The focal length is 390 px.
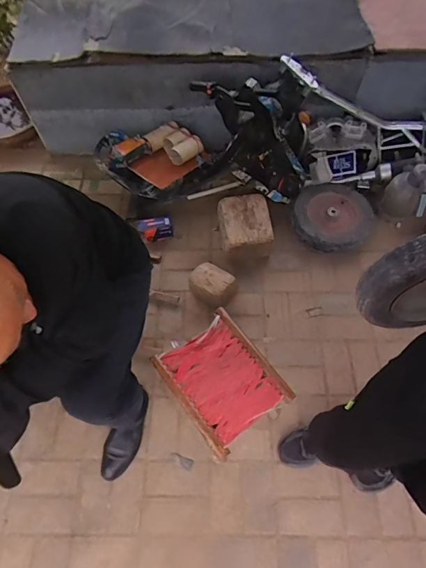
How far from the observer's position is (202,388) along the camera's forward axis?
1.037 m

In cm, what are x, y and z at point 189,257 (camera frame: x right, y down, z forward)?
(-9.0, -10.1, 150.6)

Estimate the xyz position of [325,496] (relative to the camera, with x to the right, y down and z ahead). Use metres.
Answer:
(0.332, 0.627, 1.149)

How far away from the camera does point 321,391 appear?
128.5cm

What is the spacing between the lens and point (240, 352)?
108.0 centimetres

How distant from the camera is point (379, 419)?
629 mm

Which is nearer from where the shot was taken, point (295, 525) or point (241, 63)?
point (295, 525)

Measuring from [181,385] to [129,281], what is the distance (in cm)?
32.1

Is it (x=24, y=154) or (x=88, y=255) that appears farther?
(x=24, y=154)

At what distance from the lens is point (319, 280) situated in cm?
146.3

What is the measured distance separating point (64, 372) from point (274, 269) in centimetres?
90.8

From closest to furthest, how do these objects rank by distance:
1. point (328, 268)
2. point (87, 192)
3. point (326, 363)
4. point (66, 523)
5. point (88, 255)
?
1. point (88, 255)
2. point (66, 523)
3. point (326, 363)
4. point (328, 268)
5. point (87, 192)

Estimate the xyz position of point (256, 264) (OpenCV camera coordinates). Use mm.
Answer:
(164, -75, 1465)

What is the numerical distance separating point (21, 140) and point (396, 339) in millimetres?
1735

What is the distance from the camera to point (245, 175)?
1447 mm

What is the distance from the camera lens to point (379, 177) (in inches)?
61.53

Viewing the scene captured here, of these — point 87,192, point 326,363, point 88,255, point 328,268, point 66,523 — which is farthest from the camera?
point 87,192

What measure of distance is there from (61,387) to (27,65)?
123.8 cm

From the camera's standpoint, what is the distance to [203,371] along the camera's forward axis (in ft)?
3.482

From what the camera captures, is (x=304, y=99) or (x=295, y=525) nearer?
(x=295, y=525)

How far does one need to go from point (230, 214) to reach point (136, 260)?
53.7cm

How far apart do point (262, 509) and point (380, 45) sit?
1552 mm

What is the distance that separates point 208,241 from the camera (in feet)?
5.655
